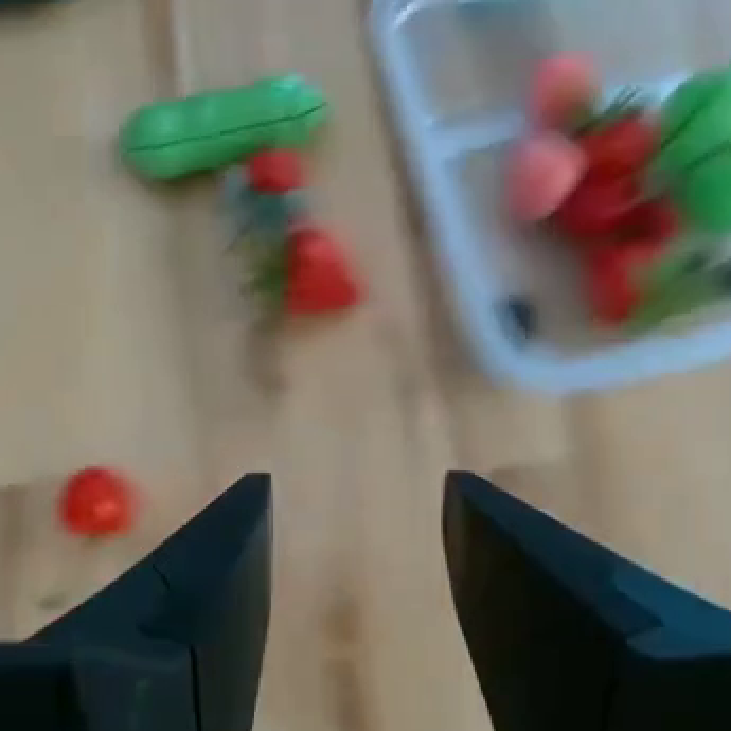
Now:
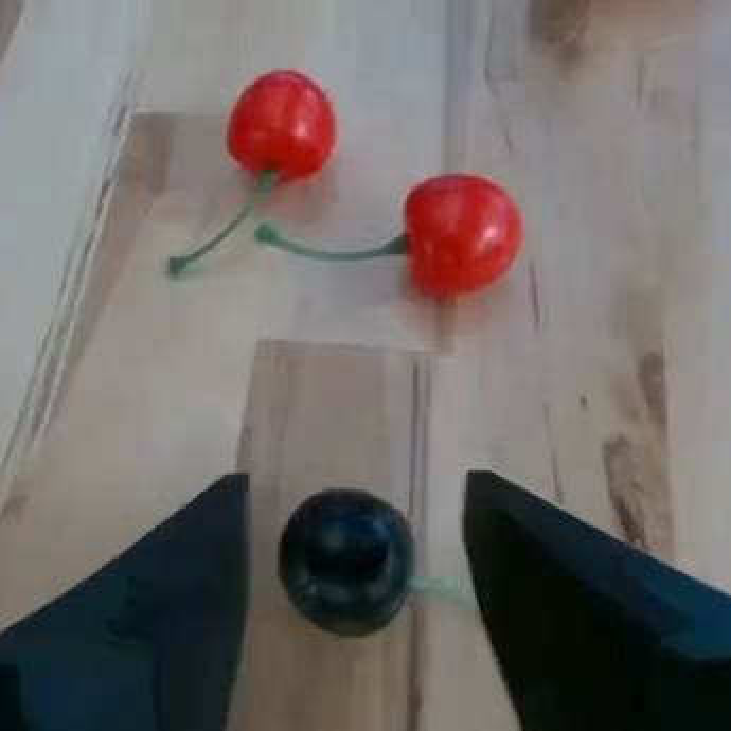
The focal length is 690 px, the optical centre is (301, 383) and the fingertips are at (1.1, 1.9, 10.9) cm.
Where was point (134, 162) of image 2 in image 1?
[1, 527]
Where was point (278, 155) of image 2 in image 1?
[97, 528]
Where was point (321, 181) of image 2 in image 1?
[128, 526]
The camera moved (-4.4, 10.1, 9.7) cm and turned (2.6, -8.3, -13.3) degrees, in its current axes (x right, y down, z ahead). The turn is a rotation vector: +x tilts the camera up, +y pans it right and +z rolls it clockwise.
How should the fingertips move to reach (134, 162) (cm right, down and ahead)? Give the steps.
Same point in image 1: (1, 527)
Lens distortion: small
Without the rotation = (1, 527) rotated by (-2.6, 8.3, 13.3) degrees = (84, 493)
Parallax in y = 493 - 162 = 331 px
Pixels from centre = 493 - 383 = 110 px
Depth = (focal length * move down - pixels from centre * move ahead) / parallax = (690 * 10.1 - 110 * 9.7) / 331 = (6969 - 1067) / 331 = 5902 / 331 = 17.8 cm
Right of the camera = (x - centre x) * depth / focal length = (134 - 301) * 17.8 / 690 = -4.3 cm
Down from the camera = (y - centre y) * depth / focal length = (162 - 383) * 17.8 / 690 = -5.7 cm
From the fingertips = (right, down, depth) - fingertips = (-4.3, -5.7, 17.8) - (1.1, 1.9, 10.9) = (-5.4, -7.6, 6.9) cm
Is that point where the fingertips would close? no
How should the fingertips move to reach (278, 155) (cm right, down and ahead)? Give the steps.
Same point in image 1: (97, 528)
Lens distortion: small
Without the rotation = (97, 528) rotated by (-2.6, 8.3, 13.3) degrees = (169, 517)
Parallax in y = 517 - 155 = 362 px
Pixels from centre = 517 - 383 = 134 px
Depth = (focal length * move down - pixels from centre * move ahead) / parallax = (690 * 10.1 - 134 * 9.7) / 362 = (6969 - 1299.8) / 362 = 5669.2 / 362 = 15.7 cm
Right of the camera = (x - centre x) * depth / focal length = (278 - 301) * 15.7 / 690 = -0.5 cm
Down from the camera = (y - centre y) * depth / focal length = (155 - 383) * 15.7 / 690 = -5.2 cm
From the fingertips = (right, down, depth) - fingertips = (-0.5, -5.2, 15.7) - (1.1, 1.9, 10.9) = (-1.6, -7.1, 4.8) cm
Is that point where the fingertips would close? no
